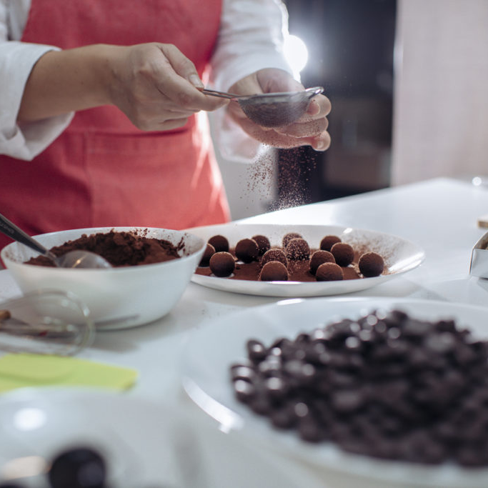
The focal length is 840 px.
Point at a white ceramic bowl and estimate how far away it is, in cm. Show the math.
Pixel: (113, 282)
Endpoints: (4, 265), (188, 281)
Apparent span = √((188 − 4)² + (281 − 265)²) = 185 px
Actual span ≈ 15.6 cm
Distance from the camera = focal length × actual span ÷ apparent span = 840 × 15.6 ÷ 185 = 70.8 cm
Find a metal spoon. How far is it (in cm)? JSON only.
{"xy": [31, 242], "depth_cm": 76.5}
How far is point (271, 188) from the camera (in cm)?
95.8
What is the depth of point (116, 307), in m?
0.70
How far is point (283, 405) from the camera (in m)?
0.56
